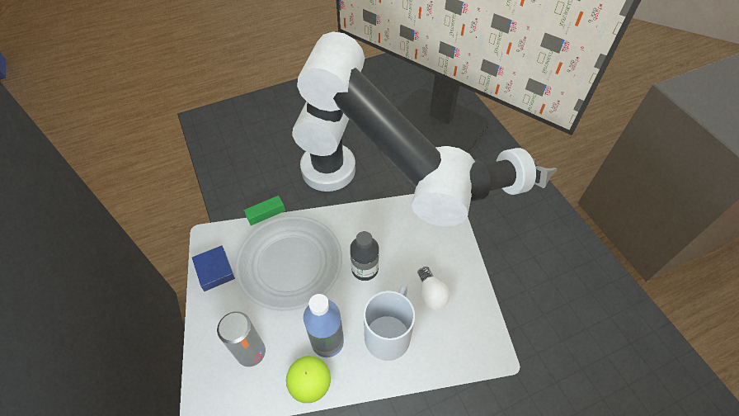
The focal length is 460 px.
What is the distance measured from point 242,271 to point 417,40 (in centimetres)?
61.8

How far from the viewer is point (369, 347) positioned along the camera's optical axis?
32.25 inches

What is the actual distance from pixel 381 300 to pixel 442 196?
0.21 metres

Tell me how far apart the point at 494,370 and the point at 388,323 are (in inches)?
8.03

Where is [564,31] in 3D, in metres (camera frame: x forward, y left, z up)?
(0.805, -0.340, 0.307)

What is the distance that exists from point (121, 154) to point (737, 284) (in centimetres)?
277.1

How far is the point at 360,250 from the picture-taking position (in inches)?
33.29

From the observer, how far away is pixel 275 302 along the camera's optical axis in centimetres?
88.2

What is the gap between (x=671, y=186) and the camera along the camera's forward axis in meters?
1.59

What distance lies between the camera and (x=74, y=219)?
109.0 centimetres

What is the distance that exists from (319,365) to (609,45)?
28.40 inches

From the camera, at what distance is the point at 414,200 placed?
776 mm

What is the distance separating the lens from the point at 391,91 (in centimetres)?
123.9

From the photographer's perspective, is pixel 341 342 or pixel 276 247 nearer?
pixel 341 342

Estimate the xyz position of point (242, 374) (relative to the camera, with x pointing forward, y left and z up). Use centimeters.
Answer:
(82.0, 22.6, -29.5)

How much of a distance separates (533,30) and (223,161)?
0.73 meters

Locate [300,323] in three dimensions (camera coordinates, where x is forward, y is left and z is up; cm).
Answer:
(87.2, 13.0, -21.9)

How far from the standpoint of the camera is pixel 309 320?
0.73 m

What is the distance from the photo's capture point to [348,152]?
1.07 m

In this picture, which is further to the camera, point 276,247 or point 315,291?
point 276,247
